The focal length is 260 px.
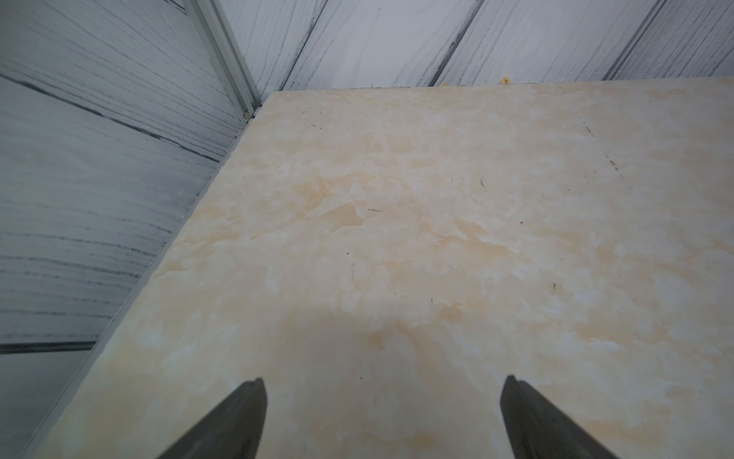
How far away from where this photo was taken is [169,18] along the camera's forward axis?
0.948 ft

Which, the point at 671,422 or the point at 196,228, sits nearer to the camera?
the point at 671,422

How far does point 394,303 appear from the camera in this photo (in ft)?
0.586

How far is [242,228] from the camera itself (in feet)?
0.745

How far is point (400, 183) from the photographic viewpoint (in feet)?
0.802

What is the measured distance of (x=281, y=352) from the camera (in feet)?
0.542

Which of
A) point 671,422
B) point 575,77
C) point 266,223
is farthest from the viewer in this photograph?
point 575,77

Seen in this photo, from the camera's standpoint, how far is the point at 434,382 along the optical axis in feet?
0.493

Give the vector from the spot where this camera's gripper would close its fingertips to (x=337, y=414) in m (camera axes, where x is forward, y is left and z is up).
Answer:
(0.050, 0.021, -0.042)

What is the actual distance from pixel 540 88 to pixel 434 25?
150mm

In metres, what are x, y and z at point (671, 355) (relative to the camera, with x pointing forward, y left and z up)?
(0.149, -0.174, -0.064)

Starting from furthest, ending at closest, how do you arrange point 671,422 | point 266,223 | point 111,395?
point 266,223, point 111,395, point 671,422

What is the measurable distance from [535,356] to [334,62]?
381 millimetres

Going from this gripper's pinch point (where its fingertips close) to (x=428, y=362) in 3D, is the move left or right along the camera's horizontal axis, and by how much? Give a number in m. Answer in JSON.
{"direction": "right", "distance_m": 0.033}

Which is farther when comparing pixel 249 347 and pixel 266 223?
pixel 266 223

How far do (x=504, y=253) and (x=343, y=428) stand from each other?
15.5 cm

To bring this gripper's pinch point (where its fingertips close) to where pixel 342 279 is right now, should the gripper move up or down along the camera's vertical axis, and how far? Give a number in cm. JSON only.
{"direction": "up", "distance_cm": 2.2}

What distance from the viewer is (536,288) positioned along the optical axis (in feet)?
0.584

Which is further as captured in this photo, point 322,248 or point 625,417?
point 322,248

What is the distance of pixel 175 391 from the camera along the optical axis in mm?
157

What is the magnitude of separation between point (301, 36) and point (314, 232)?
10.77 inches

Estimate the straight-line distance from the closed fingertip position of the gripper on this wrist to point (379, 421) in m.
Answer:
0.064

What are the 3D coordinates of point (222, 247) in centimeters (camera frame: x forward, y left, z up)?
(21.7, 12.9, -0.7)

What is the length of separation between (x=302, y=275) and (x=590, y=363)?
0.191 m

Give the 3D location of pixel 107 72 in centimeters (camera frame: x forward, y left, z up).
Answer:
(24.4, 25.4, 14.8)

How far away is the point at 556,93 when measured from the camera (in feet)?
1.026

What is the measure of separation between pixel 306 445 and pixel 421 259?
0.421 feet
